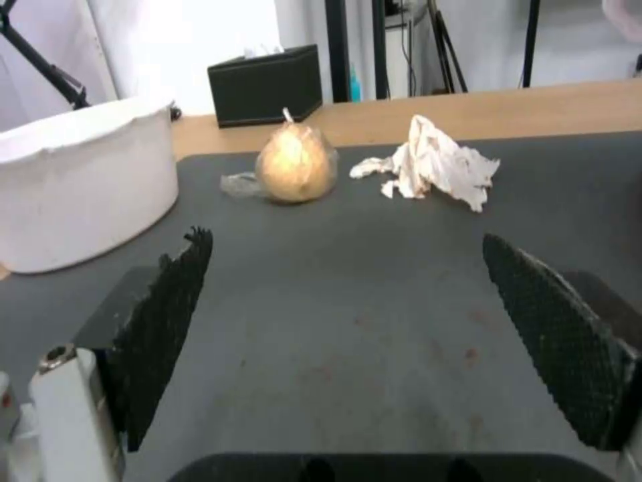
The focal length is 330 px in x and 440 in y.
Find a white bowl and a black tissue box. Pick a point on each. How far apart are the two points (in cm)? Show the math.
White bowl: pixel (80, 181), depth ≈ 30.0 cm
Black tissue box: pixel (265, 84), depth ≈ 63.3 cm
Difference in the image plane ≈ 21.7 cm
Depth difference = 63.3 - 30.0 = 33.3 cm
Straight-line distance = sqrt(difference in the image plane^2 + depth difference^2) = sqrt(21.7^2 + 33.3^2) = 39.7 cm
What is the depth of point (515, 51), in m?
2.351
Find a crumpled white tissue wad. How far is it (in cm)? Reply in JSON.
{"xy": [432, 163], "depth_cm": 32.3}
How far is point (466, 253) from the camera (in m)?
0.252
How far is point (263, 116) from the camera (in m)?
0.662
